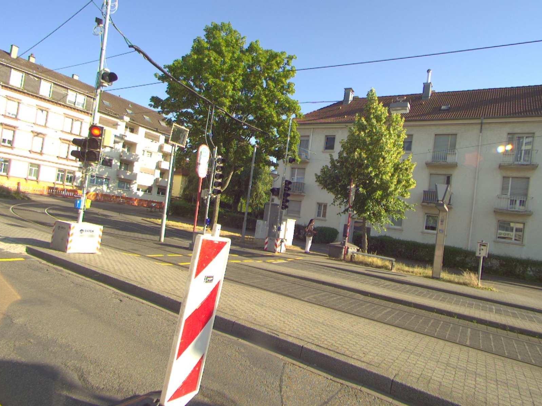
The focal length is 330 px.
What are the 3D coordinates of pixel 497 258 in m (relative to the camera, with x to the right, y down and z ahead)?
(12.78, 3.01, 18.12)

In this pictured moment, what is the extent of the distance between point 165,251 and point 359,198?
27.9 feet

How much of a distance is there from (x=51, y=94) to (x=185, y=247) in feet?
139

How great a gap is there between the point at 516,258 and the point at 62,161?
50407mm

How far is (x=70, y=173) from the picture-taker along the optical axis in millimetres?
46665

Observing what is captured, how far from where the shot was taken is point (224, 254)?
12.1 meters

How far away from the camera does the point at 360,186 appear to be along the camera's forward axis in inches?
607

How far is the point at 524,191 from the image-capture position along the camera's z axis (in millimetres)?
21226

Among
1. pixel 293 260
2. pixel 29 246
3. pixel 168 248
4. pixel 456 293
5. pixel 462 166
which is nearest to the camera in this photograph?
pixel 29 246

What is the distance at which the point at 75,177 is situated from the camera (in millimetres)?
46722

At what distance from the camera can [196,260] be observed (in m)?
10.0

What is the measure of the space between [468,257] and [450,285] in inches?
356

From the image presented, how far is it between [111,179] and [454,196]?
45697mm

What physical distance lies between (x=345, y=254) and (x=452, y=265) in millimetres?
9037

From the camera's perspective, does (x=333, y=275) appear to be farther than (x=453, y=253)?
No

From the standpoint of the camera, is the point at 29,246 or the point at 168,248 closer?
the point at 29,246

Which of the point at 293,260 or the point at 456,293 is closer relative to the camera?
the point at 456,293

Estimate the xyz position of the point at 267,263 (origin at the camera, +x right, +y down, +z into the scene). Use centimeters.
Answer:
(-12, 205, 1178)

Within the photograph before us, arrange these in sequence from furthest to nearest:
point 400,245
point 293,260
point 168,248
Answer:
1. point 400,245
2. point 293,260
3. point 168,248

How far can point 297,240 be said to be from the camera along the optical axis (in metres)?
25.4

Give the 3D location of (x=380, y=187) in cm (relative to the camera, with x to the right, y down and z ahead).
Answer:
(486, -67, 1457)

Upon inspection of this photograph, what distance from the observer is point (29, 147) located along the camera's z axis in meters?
42.4

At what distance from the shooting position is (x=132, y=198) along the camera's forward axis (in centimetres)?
5346
